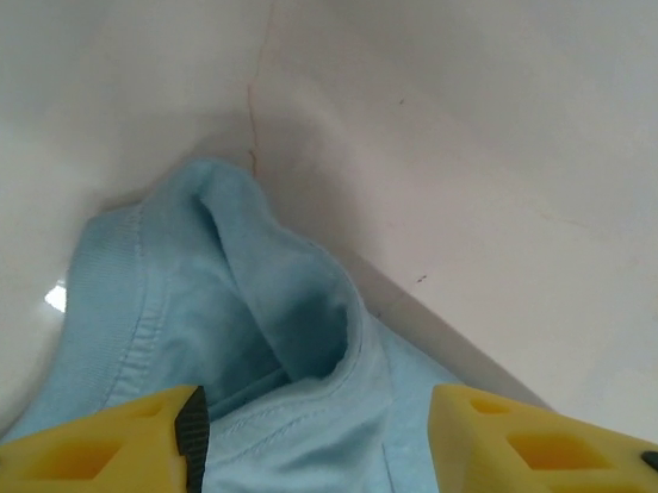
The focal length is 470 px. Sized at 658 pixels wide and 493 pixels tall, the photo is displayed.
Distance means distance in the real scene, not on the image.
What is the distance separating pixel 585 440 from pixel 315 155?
0.308 feet

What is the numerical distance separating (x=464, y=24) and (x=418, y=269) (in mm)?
73

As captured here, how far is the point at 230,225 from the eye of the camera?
120 millimetres

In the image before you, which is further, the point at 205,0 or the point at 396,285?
the point at 396,285

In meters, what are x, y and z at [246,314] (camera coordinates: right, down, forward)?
(-0.024, 0.020, 0.137)

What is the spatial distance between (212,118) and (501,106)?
0.276 feet

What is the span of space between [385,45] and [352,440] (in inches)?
4.38

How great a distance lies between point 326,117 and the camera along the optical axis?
0.132m

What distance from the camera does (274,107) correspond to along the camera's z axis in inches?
5.06

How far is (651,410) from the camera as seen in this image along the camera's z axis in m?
0.186

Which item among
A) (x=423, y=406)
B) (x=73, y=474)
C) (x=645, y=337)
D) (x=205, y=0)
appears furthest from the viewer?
(x=645, y=337)

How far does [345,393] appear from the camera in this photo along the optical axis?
0.124 meters

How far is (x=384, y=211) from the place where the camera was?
0.143 m

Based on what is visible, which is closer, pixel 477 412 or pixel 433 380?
pixel 477 412

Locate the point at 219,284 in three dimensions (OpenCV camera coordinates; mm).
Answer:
(-31, 11, 132)

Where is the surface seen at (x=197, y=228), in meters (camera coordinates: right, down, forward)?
(-0.035, -0.005, 0.123)

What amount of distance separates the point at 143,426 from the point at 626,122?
158mm

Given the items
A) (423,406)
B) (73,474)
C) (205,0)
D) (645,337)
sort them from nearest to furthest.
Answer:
(73,474) → (205,0) → (423,406) → (645,337)

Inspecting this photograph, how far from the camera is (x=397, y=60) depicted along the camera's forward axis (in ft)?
0.428

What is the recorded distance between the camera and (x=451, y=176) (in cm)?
14.4

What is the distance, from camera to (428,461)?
15.2cm

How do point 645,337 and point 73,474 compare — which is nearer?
point 73,474

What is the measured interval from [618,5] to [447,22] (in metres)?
0.052
